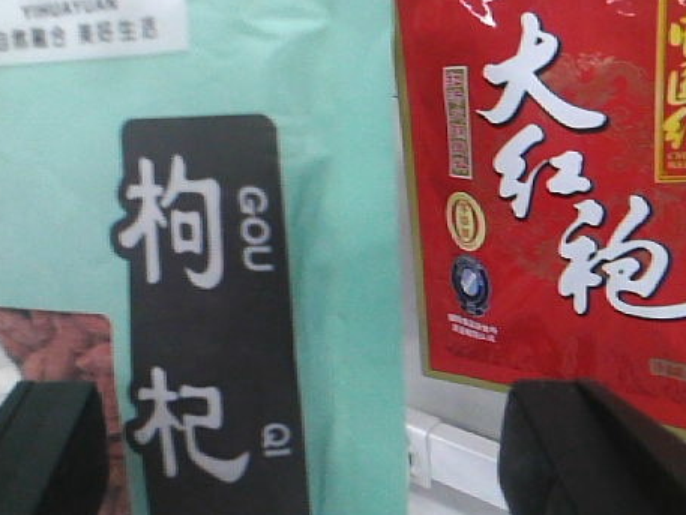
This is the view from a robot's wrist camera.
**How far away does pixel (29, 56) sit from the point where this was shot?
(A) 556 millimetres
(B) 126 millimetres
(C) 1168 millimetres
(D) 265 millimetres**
B

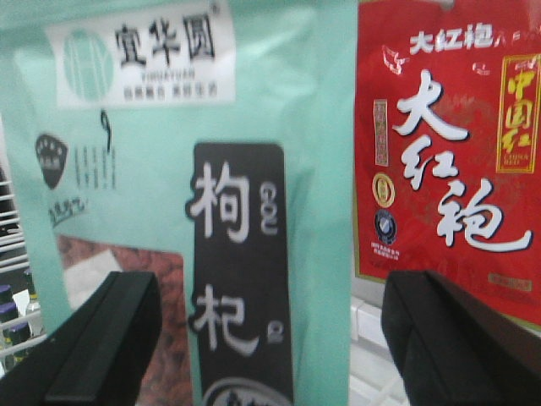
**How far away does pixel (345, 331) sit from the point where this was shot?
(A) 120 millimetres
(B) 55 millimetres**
A

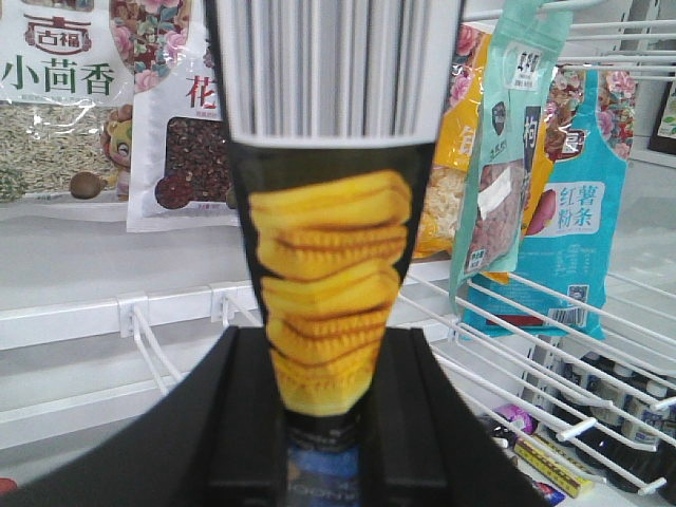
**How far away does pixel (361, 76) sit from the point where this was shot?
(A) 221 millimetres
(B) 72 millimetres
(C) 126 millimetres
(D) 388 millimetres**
B

